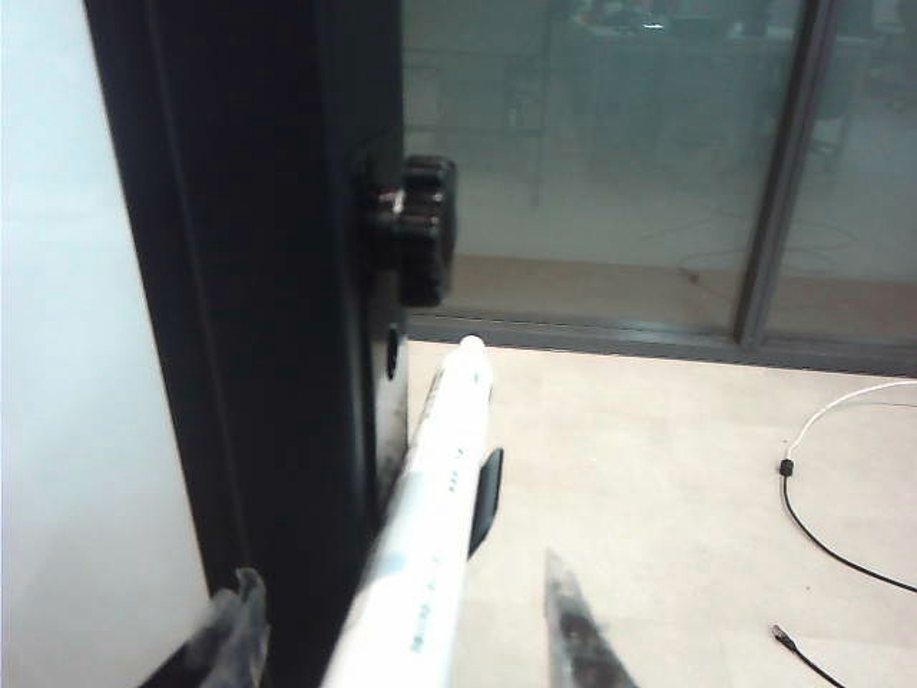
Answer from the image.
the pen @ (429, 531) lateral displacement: 0.3 cm right
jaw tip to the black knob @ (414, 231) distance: 5.3 cm
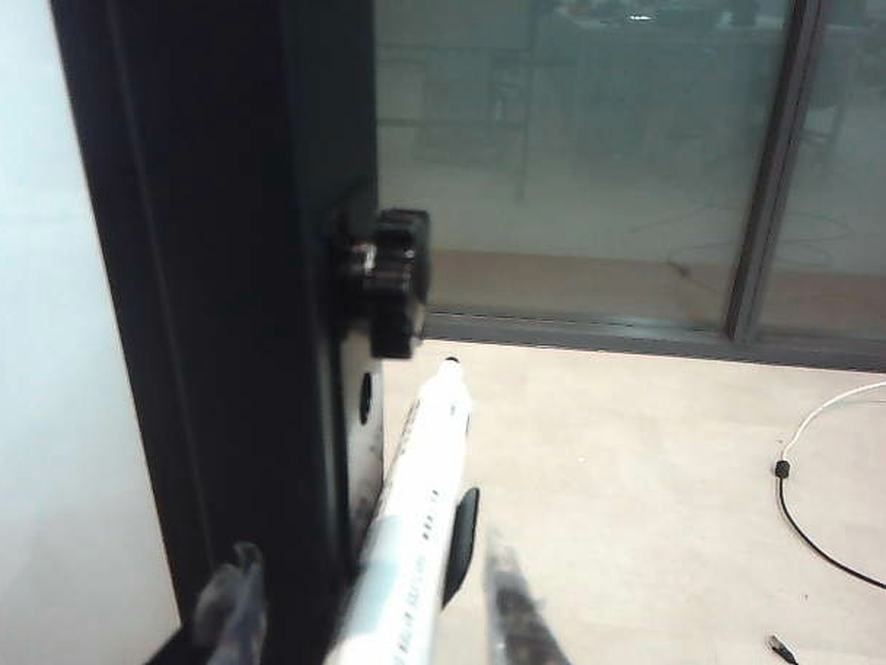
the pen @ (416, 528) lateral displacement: 0.6 cm right
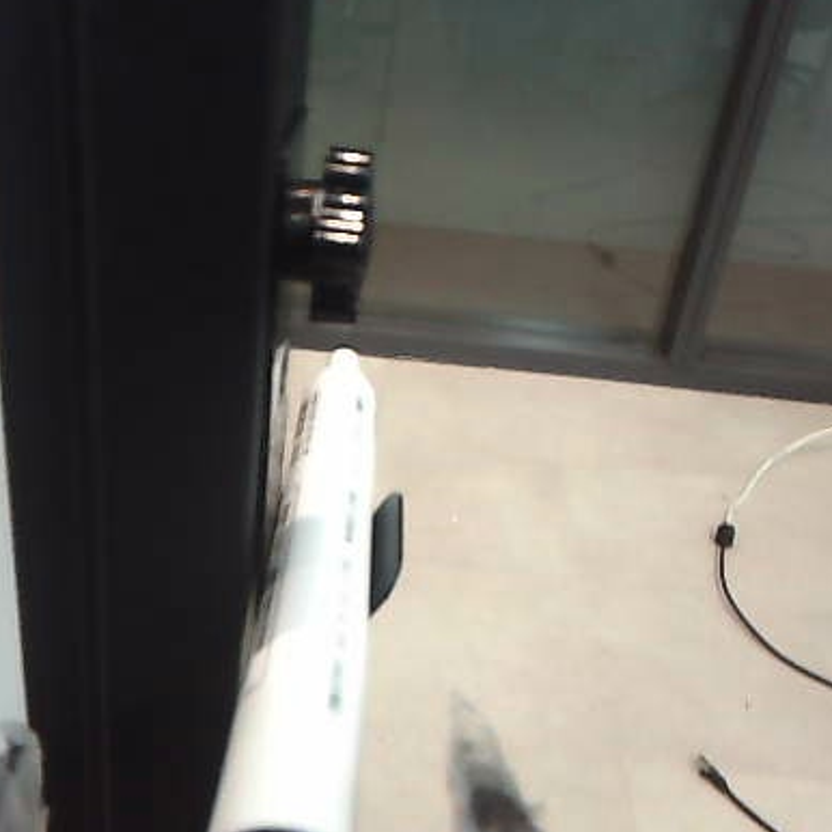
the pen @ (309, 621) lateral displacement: 0.5 cm right
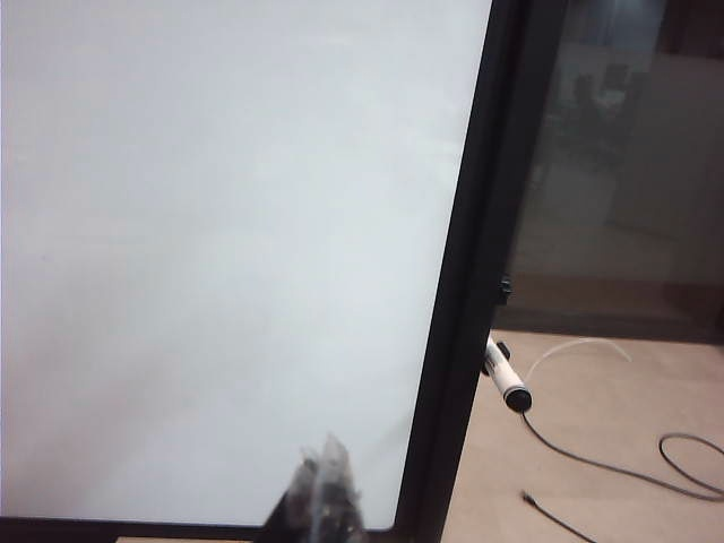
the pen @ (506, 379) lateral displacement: 8.9 cm right
